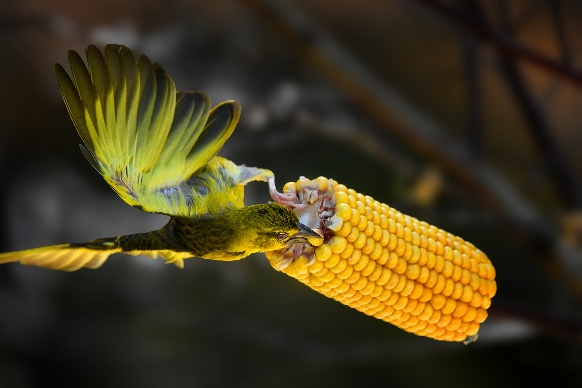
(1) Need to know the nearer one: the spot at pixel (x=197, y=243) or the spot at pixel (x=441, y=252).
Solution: The spot at pixel (x=197, y=243), I think.
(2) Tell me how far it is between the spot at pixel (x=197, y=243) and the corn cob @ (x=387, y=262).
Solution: It's about 83 mm.
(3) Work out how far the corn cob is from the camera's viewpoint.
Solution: Around 211 mm.
